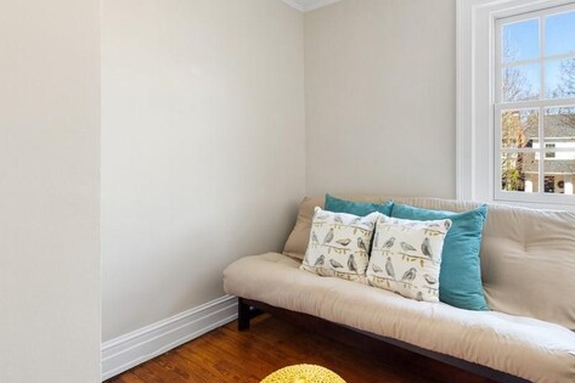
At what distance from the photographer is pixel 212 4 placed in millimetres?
2362

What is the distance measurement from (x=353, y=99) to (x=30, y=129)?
241 centimetres

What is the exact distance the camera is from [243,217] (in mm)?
2633

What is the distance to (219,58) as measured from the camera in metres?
2.42

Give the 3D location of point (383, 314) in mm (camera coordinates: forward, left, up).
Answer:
(1654, -450, -567)

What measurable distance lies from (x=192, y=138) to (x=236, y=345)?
1.30 meters

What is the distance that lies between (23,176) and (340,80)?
8.23ft

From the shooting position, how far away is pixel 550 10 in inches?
80.1

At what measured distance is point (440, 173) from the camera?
7.77ft

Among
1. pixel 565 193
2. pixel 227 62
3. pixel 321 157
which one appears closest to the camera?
pixel 565 193

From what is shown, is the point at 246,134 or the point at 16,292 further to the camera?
the point at 246,134

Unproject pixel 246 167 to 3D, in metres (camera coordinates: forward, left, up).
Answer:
(2.63, 0.29, 0.18)

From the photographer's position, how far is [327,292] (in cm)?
187

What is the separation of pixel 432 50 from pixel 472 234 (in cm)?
129

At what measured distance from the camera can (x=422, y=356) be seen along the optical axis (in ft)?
5.27

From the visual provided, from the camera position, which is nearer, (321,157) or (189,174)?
(189,174)

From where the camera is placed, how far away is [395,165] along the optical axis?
258 cm

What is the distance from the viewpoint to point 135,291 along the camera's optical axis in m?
2.10

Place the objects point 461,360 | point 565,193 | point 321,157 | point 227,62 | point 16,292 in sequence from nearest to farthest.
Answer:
point 16,292 → point 461,360 → point 565,193 → point 227,62 → point 321,157

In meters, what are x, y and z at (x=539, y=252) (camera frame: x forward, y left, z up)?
(1.80, -1.32, -0.32)

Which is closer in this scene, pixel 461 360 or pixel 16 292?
pixel 16 292

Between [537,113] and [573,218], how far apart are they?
28.3 inches

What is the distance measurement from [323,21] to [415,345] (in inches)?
97.5
